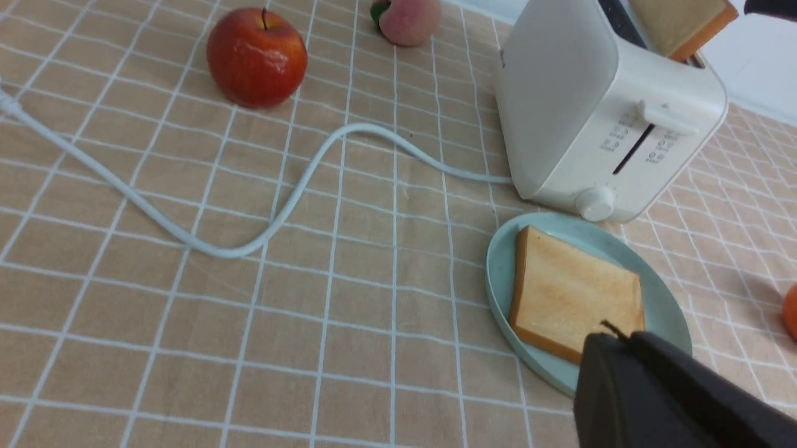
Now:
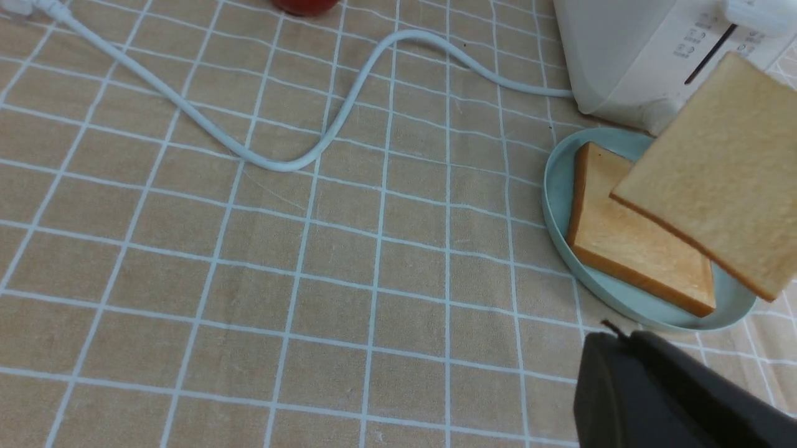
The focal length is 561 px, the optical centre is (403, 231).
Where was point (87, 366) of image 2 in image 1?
out of view
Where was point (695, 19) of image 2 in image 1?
[618, 118]
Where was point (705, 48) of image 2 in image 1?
[629, 144]
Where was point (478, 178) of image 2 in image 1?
[423, 261]
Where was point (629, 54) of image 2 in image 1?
[559, 146]
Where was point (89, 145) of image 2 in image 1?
[30, 235]
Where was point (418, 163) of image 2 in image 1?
[365, 247]
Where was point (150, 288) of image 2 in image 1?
[84, 381]
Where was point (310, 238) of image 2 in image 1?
[254, 324]
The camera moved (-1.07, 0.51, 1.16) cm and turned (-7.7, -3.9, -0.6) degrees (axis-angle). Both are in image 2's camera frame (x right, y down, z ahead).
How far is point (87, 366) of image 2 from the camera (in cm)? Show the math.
Same point in image 1: out of view, so can't triangulate
Depth ~ 26.9 cm
